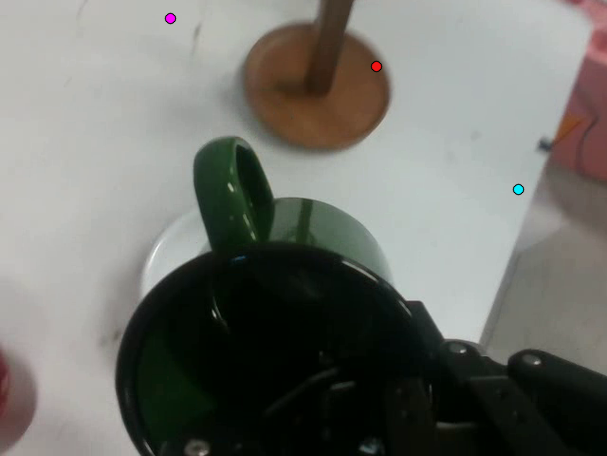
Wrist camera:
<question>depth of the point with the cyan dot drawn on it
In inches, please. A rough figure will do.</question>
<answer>23 inches</answer>
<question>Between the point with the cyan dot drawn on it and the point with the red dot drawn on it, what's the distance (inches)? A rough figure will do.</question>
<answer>8 inches</answer>
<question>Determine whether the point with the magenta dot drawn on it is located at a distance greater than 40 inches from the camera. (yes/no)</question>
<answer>No</answer>
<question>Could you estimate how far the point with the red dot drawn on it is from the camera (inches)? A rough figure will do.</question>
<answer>24 inches</answer>
